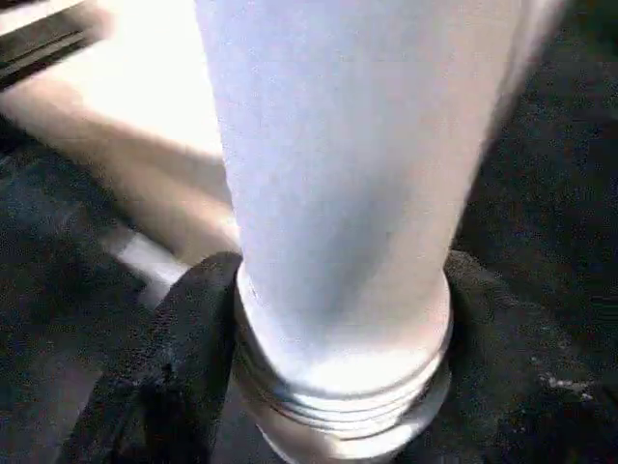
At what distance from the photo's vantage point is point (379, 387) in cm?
7.6

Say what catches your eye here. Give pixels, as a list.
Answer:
- leg (338,174)

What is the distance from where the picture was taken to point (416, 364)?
7.6 centimetres
